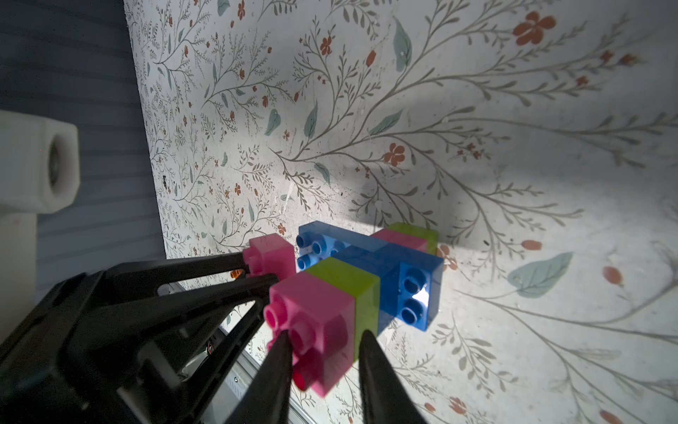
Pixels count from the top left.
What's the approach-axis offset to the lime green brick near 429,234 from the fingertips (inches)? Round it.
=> 3in.
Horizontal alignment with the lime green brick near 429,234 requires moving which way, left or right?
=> Right.
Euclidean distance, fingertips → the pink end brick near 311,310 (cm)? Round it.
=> 2cm.
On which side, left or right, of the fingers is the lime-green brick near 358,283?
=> Right.
